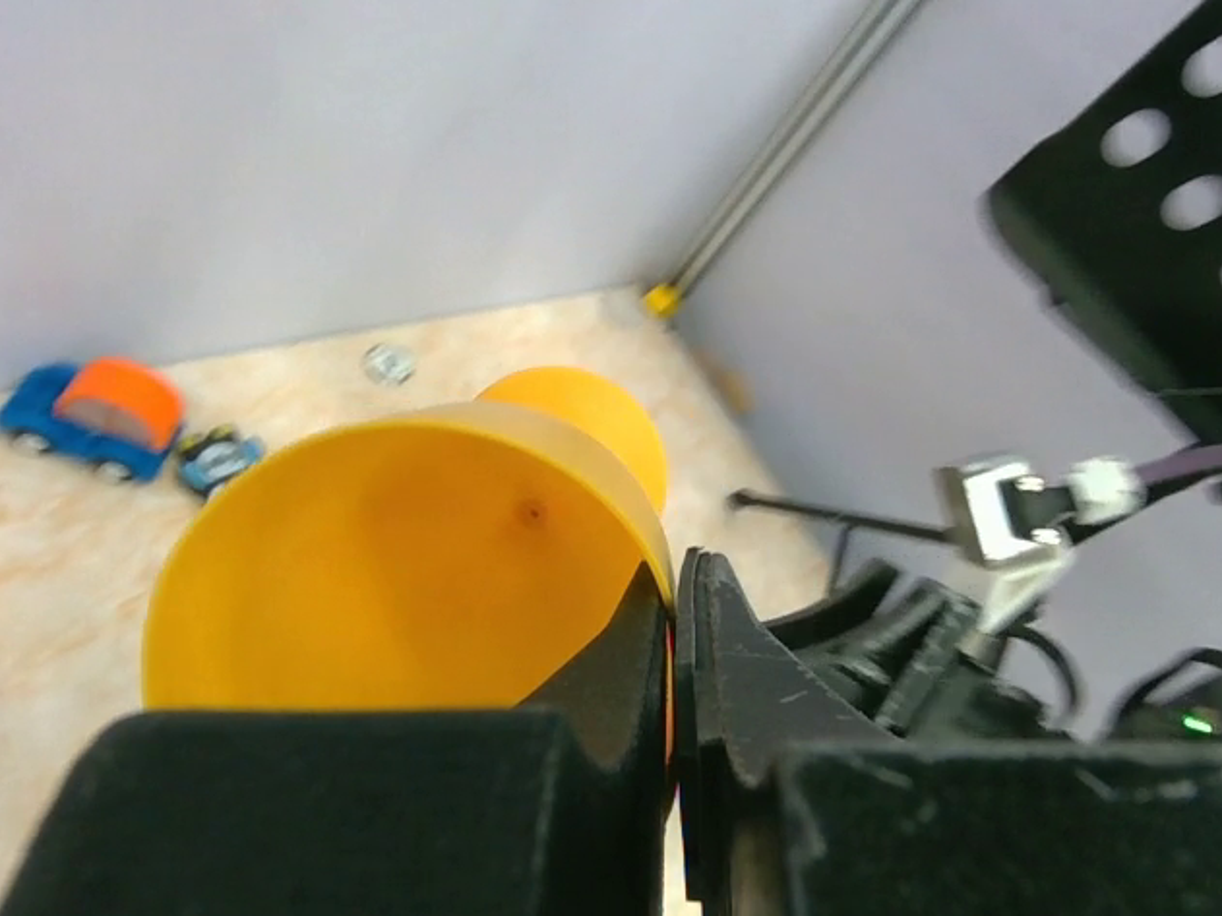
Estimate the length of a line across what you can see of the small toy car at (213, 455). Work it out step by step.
Actual size ≈ 4.8 cm
Opposite edges: (181, 479), (239, 436)
Size in the image = √((239 − 181)² + (479 − 436)²) = 72 px
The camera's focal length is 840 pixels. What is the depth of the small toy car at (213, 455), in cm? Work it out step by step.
Depth = focal length × actual size / size in the image = 840 × 4.8 / 72 = 56.0 cm
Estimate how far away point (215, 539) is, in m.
0.134
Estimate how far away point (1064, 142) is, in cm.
41.0
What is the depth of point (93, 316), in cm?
54.4
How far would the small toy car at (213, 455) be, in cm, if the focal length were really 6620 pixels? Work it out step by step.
Depth = focal length × actual size / size in the image = 6620 × 4.8 / 72 = 441.3 cm
